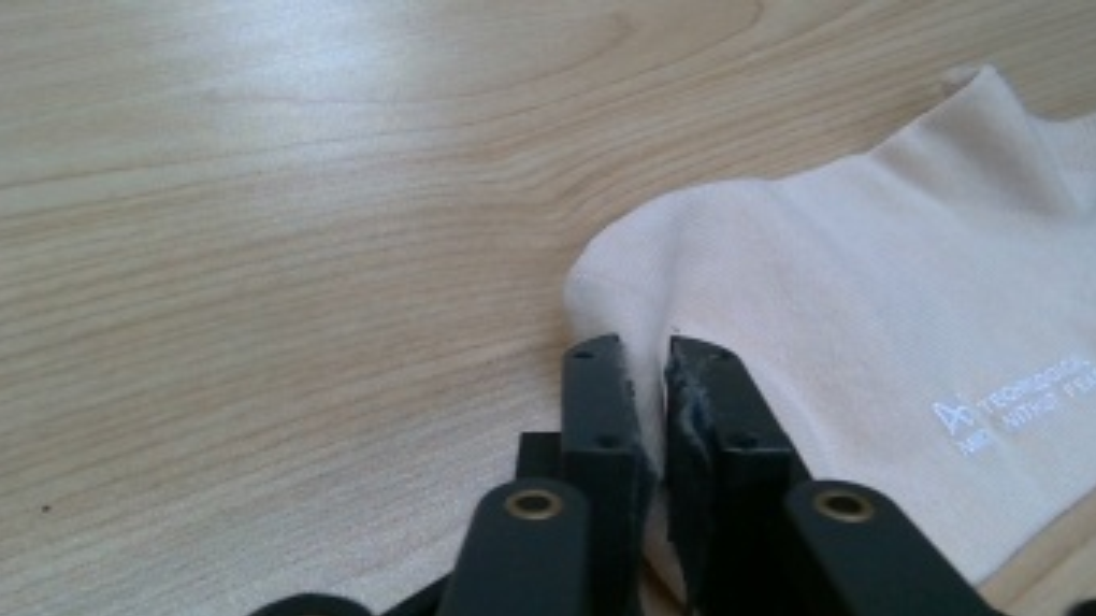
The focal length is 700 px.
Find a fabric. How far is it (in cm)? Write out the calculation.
Location: (978, 314)
Edge pixels: (823, 169), (1065, 507)
Apparent span = √((1065 − 823)² + (507 − 169)²) = 416 px
Physical span ≈ 8.3 cm
Depth = focal length × physical span / apparent span = 700 × 8.3 / 416 = 14.0 cm
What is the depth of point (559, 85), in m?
0.156
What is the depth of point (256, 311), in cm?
11.5
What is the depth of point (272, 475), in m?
0.102
